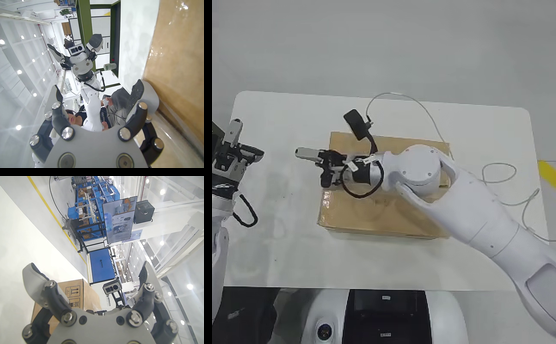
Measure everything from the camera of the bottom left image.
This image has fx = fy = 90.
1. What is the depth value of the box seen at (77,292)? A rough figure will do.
0.27 m
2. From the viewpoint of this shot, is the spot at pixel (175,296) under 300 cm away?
no
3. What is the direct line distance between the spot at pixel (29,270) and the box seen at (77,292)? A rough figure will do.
0.21 m
